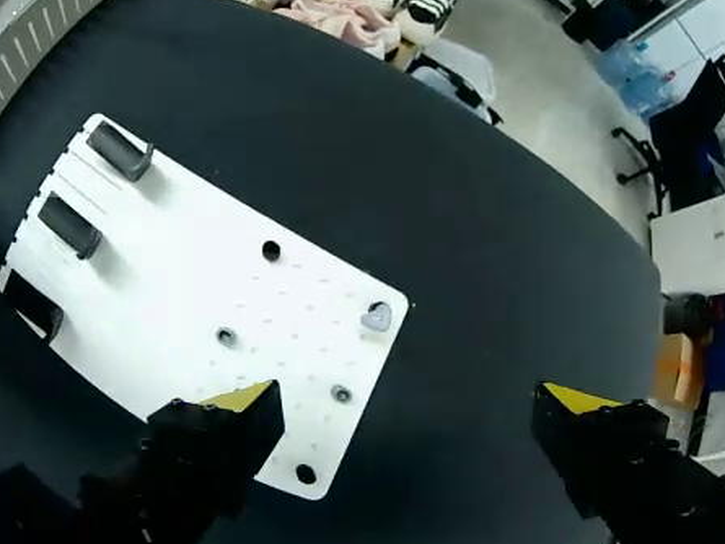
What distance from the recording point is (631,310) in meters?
0.327

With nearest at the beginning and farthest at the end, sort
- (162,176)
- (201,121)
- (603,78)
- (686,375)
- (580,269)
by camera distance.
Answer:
(162,176) → (201,121) → (580,269) → (686,375) → (603,78)

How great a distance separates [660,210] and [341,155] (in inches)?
90.01

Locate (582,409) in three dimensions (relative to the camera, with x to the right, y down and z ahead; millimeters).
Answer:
(56, 37, 72)

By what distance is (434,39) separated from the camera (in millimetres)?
617

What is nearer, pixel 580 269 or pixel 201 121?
pixel 201 121

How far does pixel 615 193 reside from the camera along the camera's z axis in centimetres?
152.4

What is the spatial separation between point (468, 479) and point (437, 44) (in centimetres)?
163.3

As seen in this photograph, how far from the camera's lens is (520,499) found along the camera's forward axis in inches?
9.53

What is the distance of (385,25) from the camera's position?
0.520 metres

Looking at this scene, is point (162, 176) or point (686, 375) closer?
point (162, 176)

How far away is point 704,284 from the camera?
3.896 feet

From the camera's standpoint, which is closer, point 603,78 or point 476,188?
point 476,188

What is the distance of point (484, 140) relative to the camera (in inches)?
11.84

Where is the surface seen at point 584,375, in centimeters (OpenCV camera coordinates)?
(22.1, 10.9, 28.5)

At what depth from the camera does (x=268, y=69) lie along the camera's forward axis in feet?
0.825

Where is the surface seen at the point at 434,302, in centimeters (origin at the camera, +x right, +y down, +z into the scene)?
(5.3, 2.3, 25.3)

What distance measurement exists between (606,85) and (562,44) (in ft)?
1.577

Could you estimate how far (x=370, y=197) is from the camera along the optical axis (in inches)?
10.01

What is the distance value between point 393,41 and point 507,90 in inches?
47.46

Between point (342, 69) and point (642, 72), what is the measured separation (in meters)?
2.754

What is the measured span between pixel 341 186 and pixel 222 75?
146 mm

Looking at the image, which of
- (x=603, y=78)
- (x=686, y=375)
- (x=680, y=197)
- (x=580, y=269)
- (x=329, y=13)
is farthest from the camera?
(x=603, y=78)
